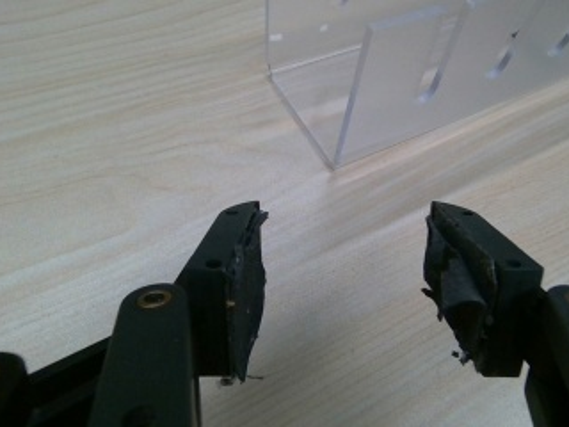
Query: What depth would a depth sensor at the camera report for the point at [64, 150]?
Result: 0.17 m
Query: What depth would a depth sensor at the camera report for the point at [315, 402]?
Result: 0.12 m
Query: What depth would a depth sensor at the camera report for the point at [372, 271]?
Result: 0.15 m
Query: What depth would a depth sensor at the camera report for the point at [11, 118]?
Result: 0.18 m
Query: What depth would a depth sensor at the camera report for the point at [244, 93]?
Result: 0.19 m
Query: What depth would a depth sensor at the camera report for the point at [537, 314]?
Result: 0.07 m
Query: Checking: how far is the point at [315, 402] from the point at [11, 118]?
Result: 0.17 m
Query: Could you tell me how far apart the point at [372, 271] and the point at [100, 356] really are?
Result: 0.10 m
